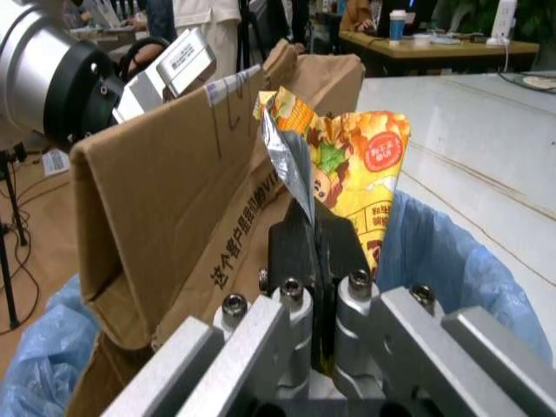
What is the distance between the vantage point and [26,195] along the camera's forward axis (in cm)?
199.2

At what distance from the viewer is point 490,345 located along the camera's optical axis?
64 mm

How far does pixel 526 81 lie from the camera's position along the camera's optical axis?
713mm

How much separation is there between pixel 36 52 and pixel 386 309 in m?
0.233

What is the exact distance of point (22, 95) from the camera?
0.181m

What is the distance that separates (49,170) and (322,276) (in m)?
2.795

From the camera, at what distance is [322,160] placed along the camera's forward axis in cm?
13.5

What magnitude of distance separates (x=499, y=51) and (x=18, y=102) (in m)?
1.891

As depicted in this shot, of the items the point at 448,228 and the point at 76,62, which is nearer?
the point at 448,228

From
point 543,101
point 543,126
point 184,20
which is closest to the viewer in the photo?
point 543,126

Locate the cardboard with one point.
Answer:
(174, 199)

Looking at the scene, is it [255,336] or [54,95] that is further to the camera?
[54,95]

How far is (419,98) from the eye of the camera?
62.4 cm

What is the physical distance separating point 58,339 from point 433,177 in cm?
37.9

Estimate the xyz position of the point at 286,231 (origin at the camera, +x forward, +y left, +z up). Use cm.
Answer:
(11.7, -0.4, -0.7)

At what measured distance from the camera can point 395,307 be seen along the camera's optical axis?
73 mm

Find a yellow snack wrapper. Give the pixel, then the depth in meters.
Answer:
(352, 162), 0.130 meters

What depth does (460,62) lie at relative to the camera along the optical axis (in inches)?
56.24

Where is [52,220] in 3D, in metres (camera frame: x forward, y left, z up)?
(1.794, 1.449, -0.058)
